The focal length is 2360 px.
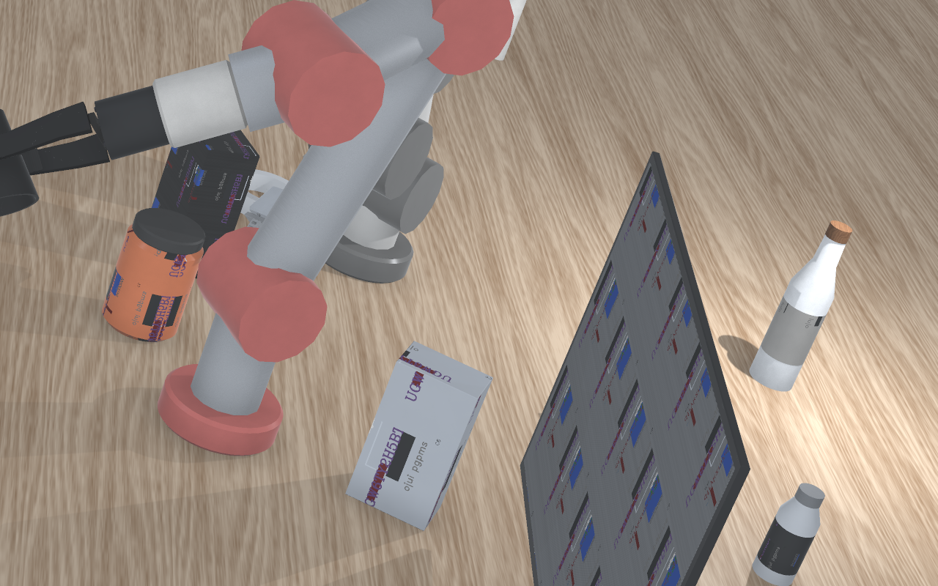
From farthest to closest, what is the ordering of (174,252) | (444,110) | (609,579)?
1. (444,110)
2. (174,252)
3. (609,579)

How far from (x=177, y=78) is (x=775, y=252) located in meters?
1.517

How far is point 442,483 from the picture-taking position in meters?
2.405

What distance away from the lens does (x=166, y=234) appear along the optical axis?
2.534 m

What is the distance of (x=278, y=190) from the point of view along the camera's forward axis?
2.651m

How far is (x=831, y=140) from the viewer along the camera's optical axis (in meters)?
4.057

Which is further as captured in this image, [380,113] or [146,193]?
[146,193]

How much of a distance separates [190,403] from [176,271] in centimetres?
18.3

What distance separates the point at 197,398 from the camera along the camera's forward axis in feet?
7.990

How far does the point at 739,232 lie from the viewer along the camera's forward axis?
3510mm

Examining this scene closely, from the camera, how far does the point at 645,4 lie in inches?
172.65

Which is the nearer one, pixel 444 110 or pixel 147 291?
pixel 147 291

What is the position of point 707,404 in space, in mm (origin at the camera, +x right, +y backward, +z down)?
(192, -1898, 90)

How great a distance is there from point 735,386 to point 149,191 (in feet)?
2.566

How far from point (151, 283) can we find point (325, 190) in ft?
0.967

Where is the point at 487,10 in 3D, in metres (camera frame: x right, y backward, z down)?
(0.018, -2.288, -0.274)

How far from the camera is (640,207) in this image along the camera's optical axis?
2.299 m
